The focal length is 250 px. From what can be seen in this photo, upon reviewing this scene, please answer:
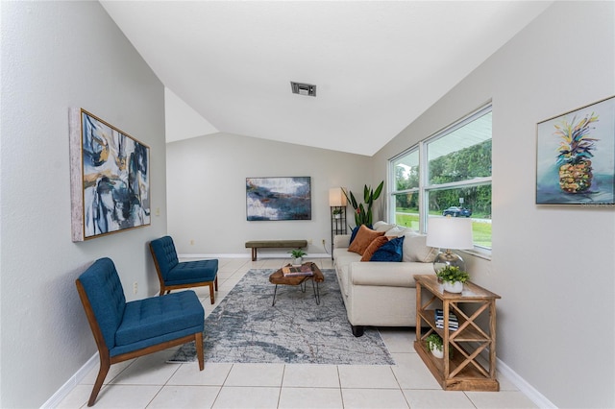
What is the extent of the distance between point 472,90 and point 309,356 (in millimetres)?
2607

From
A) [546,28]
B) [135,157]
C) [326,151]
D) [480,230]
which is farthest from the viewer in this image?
[326,151]

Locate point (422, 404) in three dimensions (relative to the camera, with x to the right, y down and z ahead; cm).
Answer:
(72, 125, 155)

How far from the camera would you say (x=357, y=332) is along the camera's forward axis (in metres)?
2.32

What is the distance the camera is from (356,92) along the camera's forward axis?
272cm

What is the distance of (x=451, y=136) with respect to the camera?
263 cm

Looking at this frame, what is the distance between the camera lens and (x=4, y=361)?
4.20ft

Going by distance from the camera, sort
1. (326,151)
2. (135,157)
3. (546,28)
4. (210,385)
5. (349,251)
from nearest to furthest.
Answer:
(546,28) → (210,385) → (135,157) → (349,251) → (326,151)

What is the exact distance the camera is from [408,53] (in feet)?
6.33

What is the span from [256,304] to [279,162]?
11.4 feet

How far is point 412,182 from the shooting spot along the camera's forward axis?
3686mm

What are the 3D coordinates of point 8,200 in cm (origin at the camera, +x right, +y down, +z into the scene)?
(-159, -2, 132)

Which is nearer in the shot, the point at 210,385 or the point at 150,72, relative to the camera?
the point at 210,385

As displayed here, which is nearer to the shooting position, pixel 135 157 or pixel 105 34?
pixel 105 34

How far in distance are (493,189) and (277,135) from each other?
4034 millimetres

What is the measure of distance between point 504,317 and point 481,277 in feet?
1.02

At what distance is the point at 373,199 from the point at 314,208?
1.40 metres

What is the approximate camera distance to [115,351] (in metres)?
1.62

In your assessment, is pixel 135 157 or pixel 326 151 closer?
pixel 135 157

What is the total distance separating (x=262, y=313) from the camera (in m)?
2.84

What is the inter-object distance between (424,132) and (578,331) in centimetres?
233

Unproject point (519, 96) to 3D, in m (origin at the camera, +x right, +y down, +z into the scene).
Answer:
(1.40, -0.71, 1.64)

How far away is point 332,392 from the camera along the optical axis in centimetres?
166
